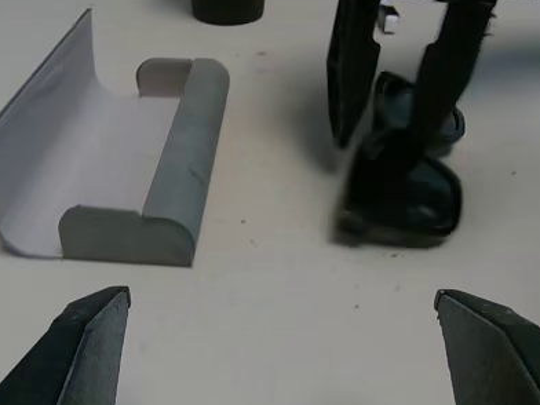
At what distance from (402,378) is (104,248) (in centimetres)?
12.6

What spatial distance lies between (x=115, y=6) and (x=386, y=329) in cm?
39.0

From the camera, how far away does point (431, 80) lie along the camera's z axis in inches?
9.57

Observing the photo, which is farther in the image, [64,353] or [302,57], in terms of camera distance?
[302,57]

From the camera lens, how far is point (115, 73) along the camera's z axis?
36.5 centimetres

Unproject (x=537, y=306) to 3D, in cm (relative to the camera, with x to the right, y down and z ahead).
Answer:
(10.2, 4.0, 21.0)

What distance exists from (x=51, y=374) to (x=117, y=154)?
21.3cm

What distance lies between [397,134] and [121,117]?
0.515 ft

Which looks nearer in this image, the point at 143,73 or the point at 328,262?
the point at 328,262

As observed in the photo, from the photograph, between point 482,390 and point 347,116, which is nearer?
point 482,390

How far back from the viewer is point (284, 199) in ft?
0.853

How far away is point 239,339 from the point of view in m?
0.192

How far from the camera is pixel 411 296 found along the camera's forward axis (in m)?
0.212

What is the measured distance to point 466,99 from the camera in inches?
13.68

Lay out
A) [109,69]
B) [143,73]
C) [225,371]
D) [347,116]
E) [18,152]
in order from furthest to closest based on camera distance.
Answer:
[109,69]
[143,73]
[347,116]
[18,152]
[225,371]

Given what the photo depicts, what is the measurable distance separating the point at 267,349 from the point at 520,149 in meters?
0.193

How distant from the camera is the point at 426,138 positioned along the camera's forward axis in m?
0.250

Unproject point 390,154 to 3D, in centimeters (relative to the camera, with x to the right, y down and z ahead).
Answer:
(5.4, -2.1, 25.1)

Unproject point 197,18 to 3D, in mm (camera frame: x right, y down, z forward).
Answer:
(-58, -147, 445)

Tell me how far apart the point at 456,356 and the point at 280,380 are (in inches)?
3.22

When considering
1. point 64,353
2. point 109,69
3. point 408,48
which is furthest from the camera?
point 408,48

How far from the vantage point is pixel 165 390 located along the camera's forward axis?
6.85 inches

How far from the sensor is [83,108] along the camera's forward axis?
305 millimetres
